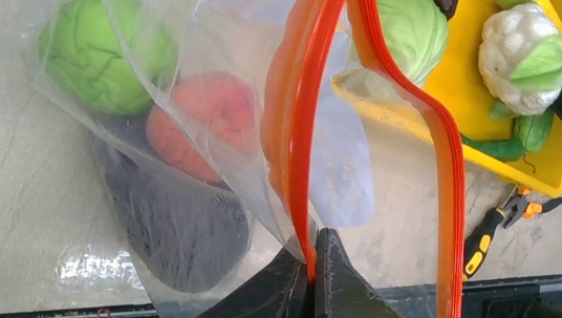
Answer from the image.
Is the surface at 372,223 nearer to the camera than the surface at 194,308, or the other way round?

the surface at 194,308

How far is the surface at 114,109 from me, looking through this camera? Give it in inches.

roughly 10.6 inches

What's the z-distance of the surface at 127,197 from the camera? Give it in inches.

roughly 12.8 inches

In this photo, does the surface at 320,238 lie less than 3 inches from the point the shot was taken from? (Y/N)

N

